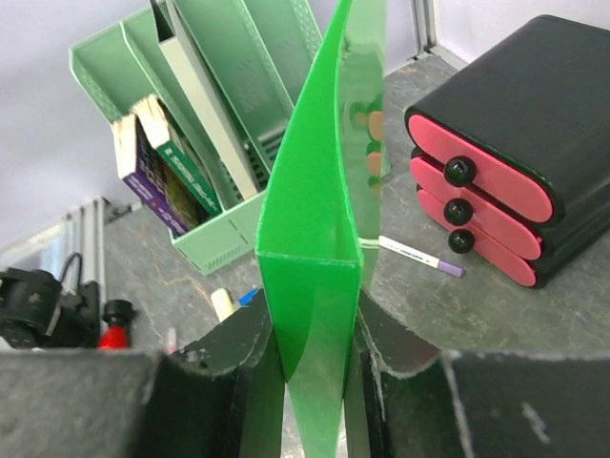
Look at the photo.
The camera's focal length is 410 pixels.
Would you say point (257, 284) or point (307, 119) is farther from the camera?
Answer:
point (257, 284)
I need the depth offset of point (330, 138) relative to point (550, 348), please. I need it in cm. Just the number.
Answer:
-32.9
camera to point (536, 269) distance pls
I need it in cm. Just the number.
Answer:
41.0
